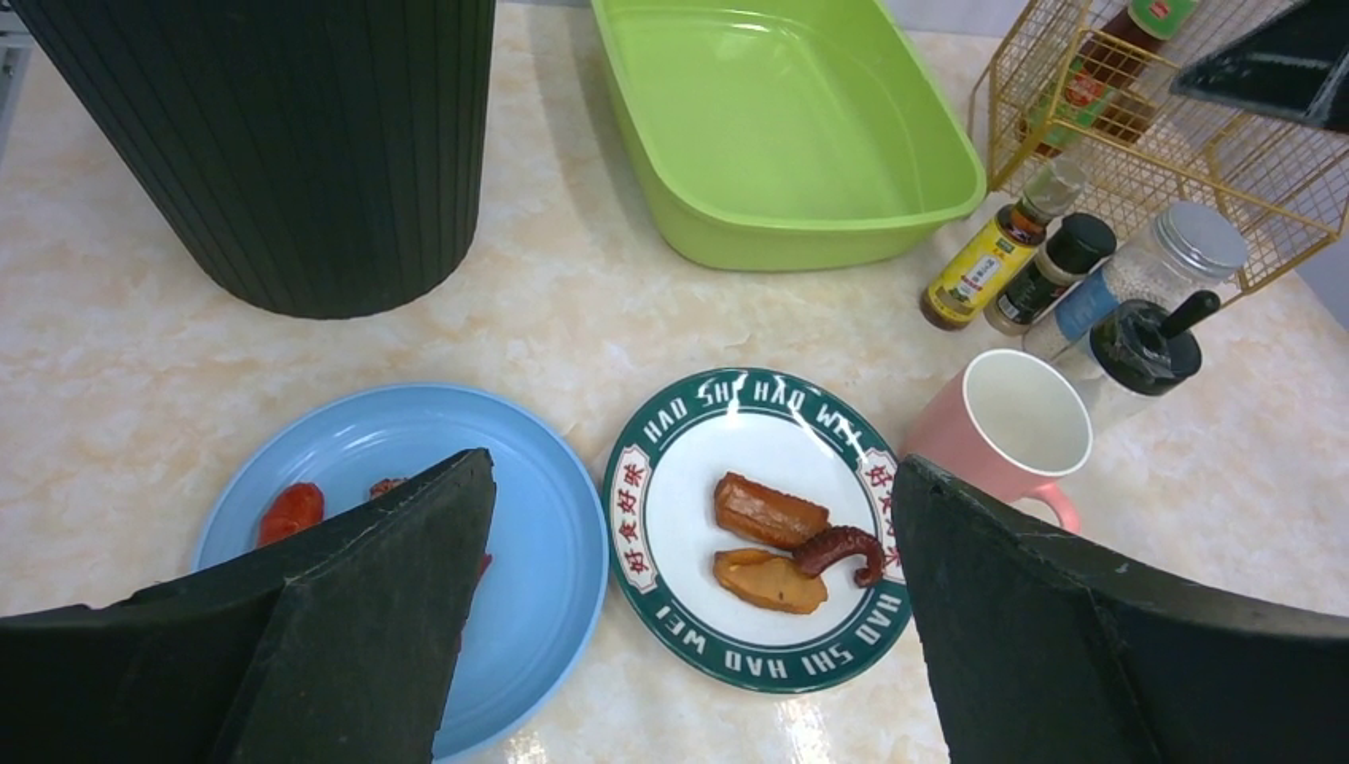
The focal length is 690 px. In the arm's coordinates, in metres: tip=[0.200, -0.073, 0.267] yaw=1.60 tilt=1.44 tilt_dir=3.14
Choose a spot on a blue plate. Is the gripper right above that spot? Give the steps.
Blue plate: at (380, 433)
Where the gripper would land: (580, 677)
Offset right in the image: about -0.124 m
Offset up in the image: about 0.122 m
Image right, in the arm's axes = (cos(yaw), sin(yaw)) = (cos(1.60), sin(1.60)) = (-0.029, 1.000)
Image up, in the arm's axes = (-sin(yaw), cos(yaw)) = (-1.000, -0.029)
Move = offset right * image right + offset up * image up = -0.124 * (-0.029, 1.000) + 0.122 * (-1.000, -0.029) = (-0.118, -0.128) m
Target = tip + move = (0.200, -0.073) + (-0.118, -0.128) = (0.082, -0.201) m
Distance to move = sqrt((-0.118)^2 + (-0.128)^2) = 0.174 m
Lined up (within 0.02 m)? 0.174 >= 0.02, so no
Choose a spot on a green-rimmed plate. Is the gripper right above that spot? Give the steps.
Green-rimmed plate: at (751, 422)
Where the gripper would land: (580, 677)
Offset right in the image: about 0.100 m
Offset up in the image: about 0.159 m
Image right, in the arm's axes = (cos(yaw), sin(yaw)) = (cos(1.60), sin(1.60)) = (-0.029, 1.000)
Image up, in the arm's axes = (-sin(yaw), cos(yaw)) = (-1.000, -0.029)
Move = offset right * image right + offset up * image up = 0.100 * (-0.029, 1.000) + 0.159 * (-1.000, -0.029) = (-0.162, 0.095) m
Target = tip + move = (0.200, -0.073) + (-0.162, 0.095) = (0.038, 0.022) m
Distance to move = sqrt((-0.162)^2 + 0.095^2) = 0.188 m
Lined up (within 0.02 m)? 0.188 >= 0.02, so no
